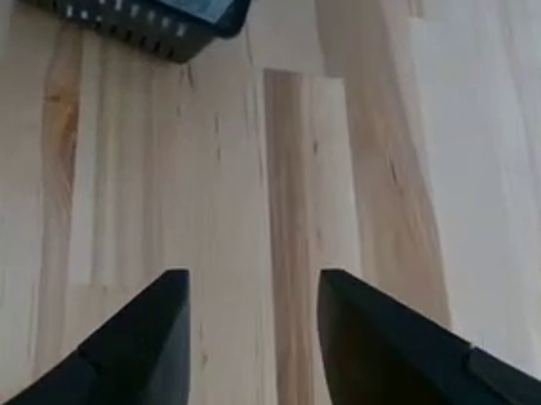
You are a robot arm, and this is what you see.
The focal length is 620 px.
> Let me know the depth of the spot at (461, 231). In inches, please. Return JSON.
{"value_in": 12.5}
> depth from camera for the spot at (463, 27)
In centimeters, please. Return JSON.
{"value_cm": 36.6}
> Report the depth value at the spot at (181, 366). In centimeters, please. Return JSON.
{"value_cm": 8.8}
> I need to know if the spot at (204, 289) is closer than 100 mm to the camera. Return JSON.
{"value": false}
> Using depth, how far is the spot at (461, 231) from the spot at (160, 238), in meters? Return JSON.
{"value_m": 0.152}
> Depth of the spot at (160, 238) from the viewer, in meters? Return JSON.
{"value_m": 0.262}
